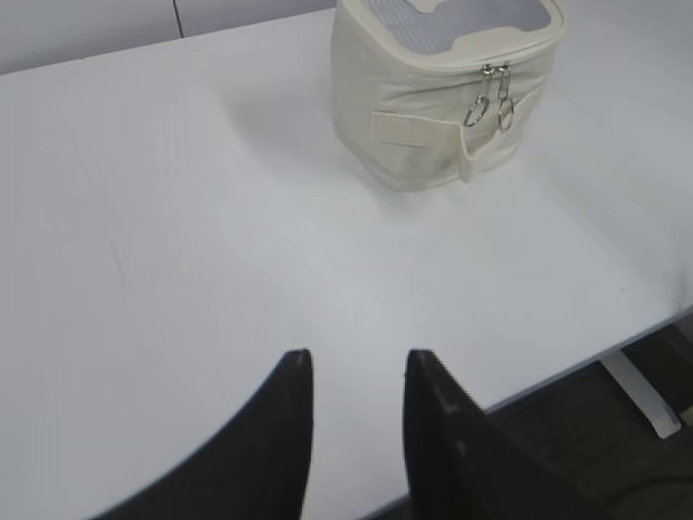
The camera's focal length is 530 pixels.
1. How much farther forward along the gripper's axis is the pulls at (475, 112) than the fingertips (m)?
0.363 m
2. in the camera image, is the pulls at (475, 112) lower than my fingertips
no
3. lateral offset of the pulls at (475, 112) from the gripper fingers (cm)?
right: 10.5 cm
